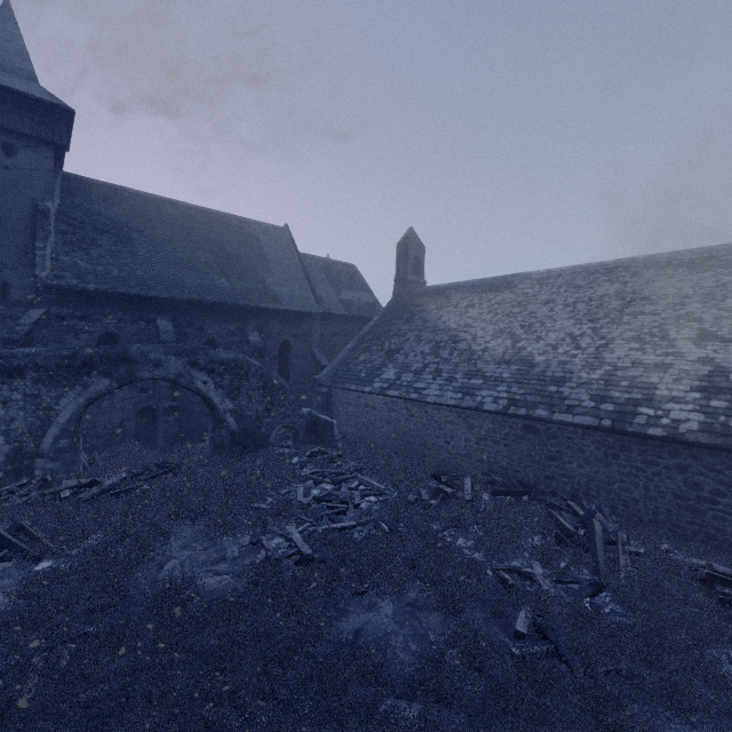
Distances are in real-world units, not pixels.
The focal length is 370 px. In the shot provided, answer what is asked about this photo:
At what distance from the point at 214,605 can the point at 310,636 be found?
1944mm

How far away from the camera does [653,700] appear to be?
5148 mm

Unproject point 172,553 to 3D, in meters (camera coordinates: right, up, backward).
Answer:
(-4.49, -4.33, -8.47)

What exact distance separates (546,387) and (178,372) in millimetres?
13468

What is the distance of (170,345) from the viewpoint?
1396 cm

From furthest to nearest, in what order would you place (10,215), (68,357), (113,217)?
(113,217)
(10,215)
(68,357)

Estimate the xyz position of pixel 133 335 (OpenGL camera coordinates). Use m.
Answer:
(-10.62, 1.38, -16.70)

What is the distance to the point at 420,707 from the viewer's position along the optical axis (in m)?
4.92

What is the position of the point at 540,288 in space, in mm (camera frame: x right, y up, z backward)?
(8265, 3658, -17344)

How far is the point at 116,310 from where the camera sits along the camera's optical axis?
16.2m

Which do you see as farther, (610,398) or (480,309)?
(480,309)

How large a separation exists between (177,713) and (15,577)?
18.4ft

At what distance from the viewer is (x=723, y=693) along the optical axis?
511 cm

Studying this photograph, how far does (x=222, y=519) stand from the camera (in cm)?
964

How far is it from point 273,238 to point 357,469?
676 inches

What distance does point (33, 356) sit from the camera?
1162 cm

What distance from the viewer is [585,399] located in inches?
454

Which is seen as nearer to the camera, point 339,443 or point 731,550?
point 731,550

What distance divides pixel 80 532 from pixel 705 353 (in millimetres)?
17272

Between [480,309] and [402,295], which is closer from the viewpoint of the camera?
[480,309]

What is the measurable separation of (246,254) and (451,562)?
792 inches

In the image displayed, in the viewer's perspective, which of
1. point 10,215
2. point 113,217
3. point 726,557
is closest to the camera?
point 726,557

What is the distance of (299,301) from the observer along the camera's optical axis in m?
22.5
